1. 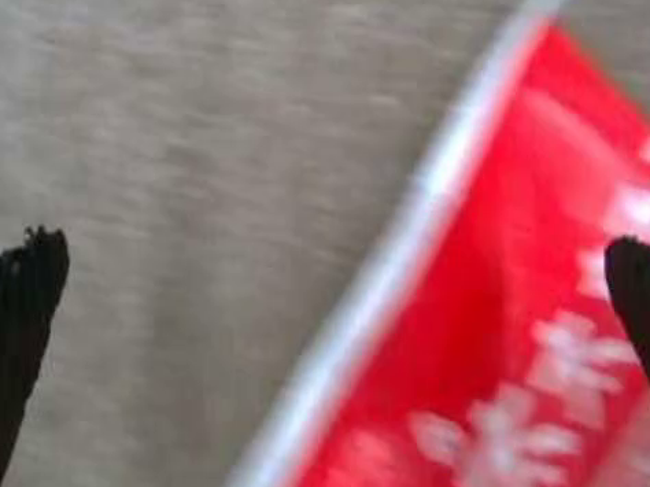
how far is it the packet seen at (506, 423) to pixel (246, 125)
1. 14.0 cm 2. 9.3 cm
2
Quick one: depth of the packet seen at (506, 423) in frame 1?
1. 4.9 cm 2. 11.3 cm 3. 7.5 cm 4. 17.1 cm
4
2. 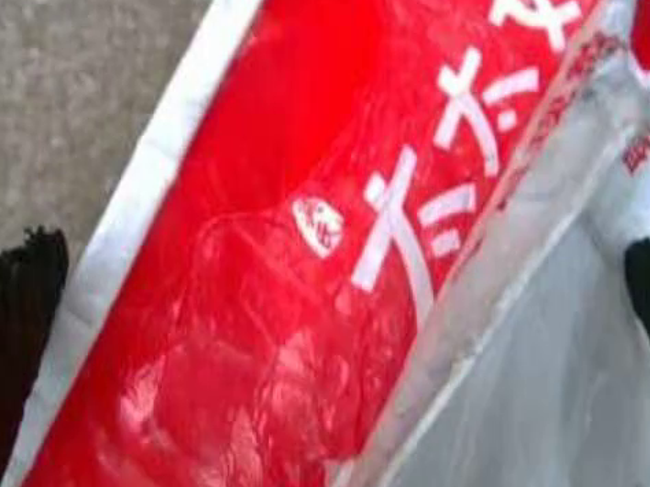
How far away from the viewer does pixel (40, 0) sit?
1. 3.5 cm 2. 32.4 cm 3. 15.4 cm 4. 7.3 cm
3
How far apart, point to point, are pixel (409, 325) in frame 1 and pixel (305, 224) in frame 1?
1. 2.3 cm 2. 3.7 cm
2
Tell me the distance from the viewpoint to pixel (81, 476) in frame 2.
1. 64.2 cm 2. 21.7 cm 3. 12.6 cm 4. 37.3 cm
3
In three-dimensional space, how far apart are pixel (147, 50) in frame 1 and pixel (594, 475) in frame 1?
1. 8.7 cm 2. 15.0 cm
2
